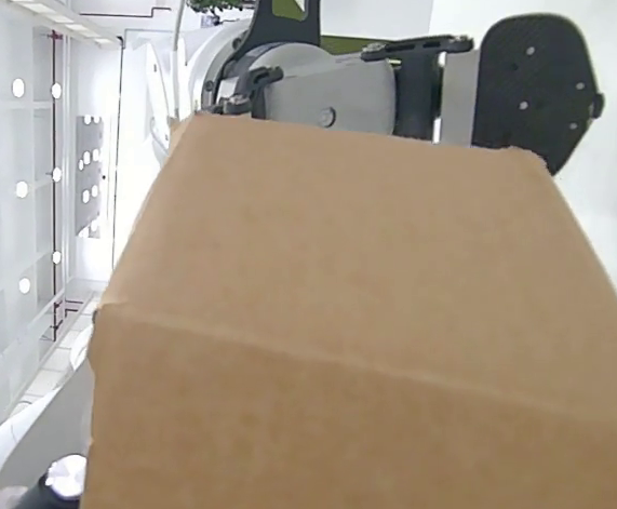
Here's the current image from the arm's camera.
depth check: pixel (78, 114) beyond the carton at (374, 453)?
Yes
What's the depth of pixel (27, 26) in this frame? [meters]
Its depth is about 5.971 m.
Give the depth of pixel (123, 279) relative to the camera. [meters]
Close to 0.067 m.
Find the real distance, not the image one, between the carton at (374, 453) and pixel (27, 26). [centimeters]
Looks like 740.2 cm.
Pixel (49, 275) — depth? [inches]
260.4 in or so.
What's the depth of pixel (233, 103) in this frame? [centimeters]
Depth: 20.1 cm.
